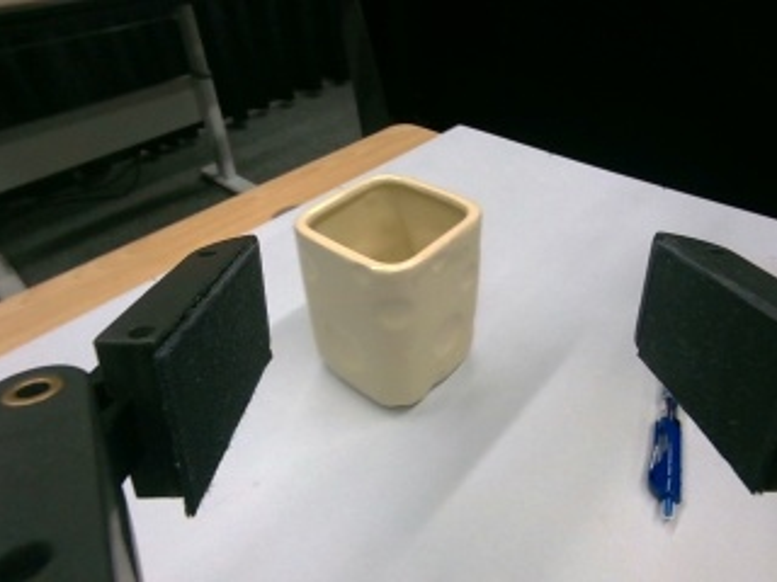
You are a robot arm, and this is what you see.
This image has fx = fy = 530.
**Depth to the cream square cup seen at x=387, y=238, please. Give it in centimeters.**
Somewhere near 33.7 centimeters.

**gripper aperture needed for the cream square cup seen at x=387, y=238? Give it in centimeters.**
It's about 9.5 centimeters across.

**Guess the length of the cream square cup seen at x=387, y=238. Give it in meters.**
I'd say 0.136 meters.

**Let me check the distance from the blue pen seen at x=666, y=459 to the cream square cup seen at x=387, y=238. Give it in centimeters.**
Around 20.3 centimeters, point to point.

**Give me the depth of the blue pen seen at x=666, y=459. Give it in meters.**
0.277 meters or so.

